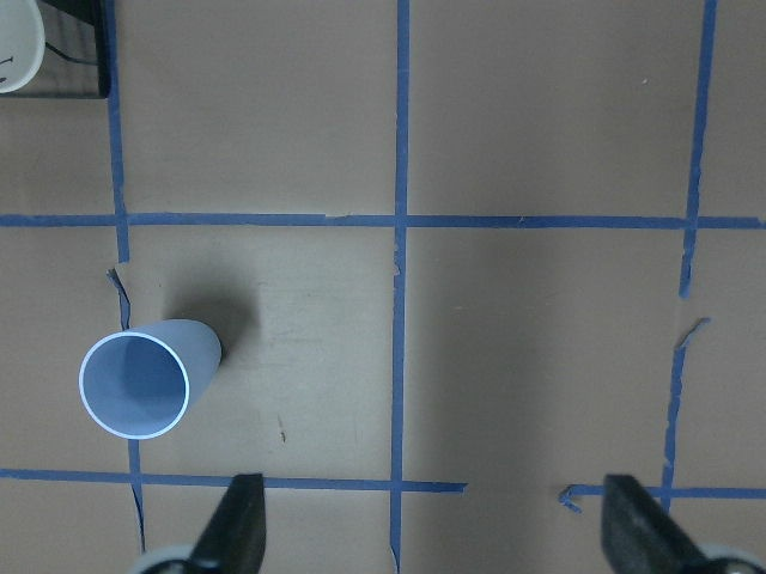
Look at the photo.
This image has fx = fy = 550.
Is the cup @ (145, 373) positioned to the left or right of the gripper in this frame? left
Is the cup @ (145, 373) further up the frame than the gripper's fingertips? yes
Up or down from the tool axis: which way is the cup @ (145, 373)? down
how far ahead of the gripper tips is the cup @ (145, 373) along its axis 0.297 metres
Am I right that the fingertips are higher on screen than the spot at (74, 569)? yes
